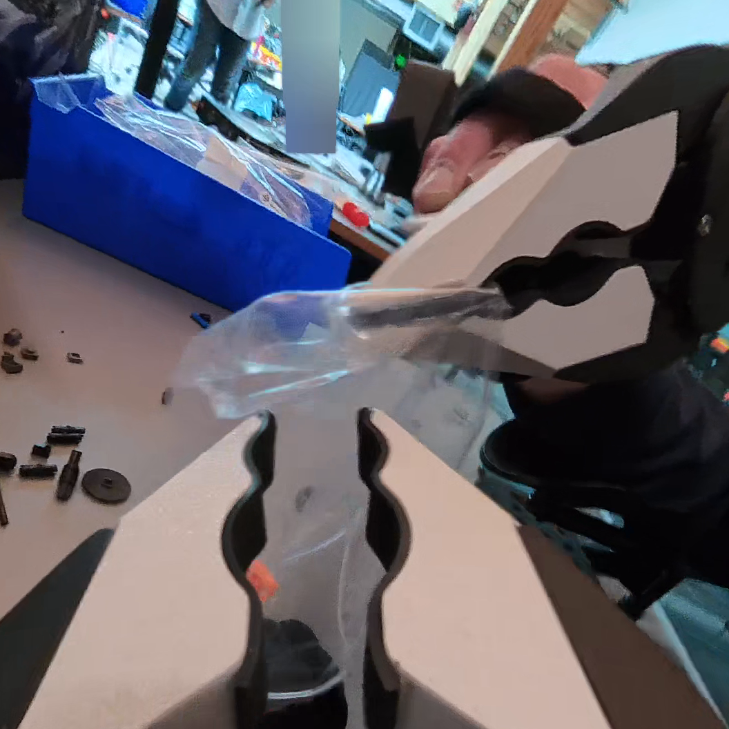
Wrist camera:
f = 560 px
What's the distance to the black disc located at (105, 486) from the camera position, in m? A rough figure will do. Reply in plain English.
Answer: It's about 0.26 metres away.
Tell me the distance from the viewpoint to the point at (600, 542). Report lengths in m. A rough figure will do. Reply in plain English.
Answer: Roughly 0.44 metres from the viewpoint.
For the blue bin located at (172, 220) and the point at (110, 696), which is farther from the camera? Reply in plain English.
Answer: The blue bin located at (172, 220).
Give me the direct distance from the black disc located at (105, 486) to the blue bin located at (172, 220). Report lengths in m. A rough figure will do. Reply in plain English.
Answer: Close to 0.30 metres.
